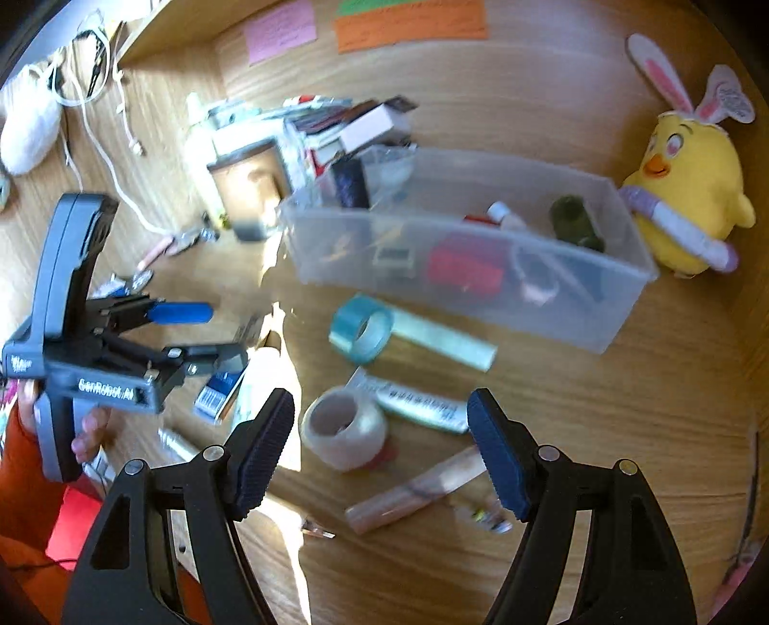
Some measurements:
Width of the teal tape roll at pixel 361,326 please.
Approx. 3.8 cm
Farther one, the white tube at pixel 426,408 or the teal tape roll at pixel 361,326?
The teal tape roll
